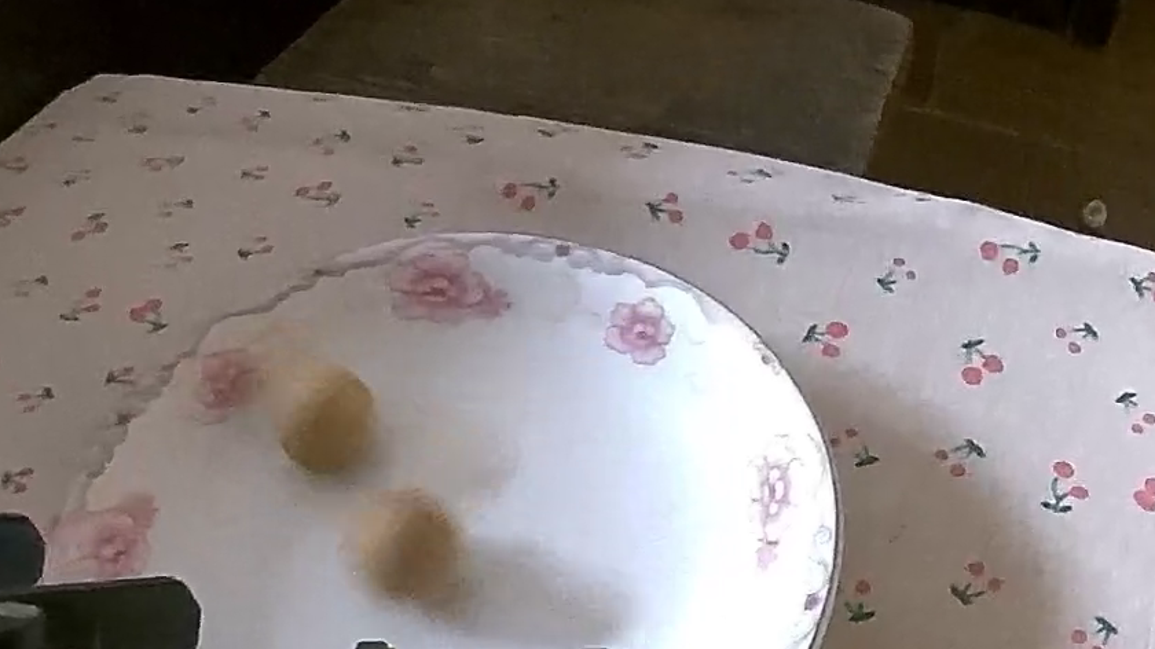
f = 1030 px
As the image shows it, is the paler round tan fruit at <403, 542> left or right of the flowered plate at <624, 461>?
left

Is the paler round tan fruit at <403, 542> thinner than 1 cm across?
No.

